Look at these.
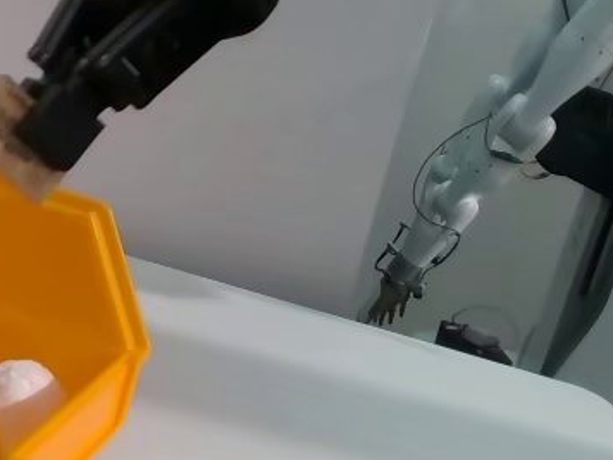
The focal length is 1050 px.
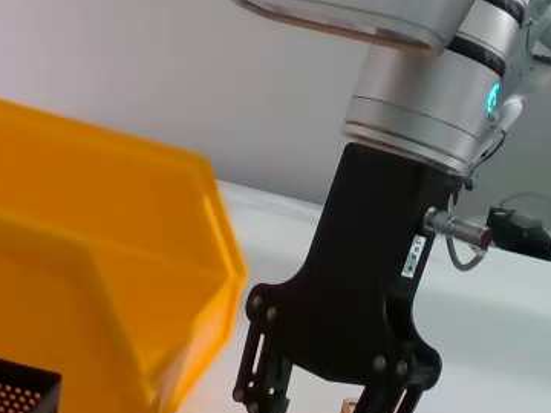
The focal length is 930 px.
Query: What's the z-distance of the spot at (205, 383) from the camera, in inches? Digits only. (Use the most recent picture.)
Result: 20.2
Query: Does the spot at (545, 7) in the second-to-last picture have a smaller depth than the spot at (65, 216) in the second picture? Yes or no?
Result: No.
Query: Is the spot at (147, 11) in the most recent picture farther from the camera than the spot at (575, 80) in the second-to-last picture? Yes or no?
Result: No.
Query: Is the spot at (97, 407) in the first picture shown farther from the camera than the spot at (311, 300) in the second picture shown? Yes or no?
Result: Yes.
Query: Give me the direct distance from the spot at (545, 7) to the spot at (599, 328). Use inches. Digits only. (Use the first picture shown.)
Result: 35.5
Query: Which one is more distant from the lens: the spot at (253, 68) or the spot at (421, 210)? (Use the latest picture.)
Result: spot at (253, 68)
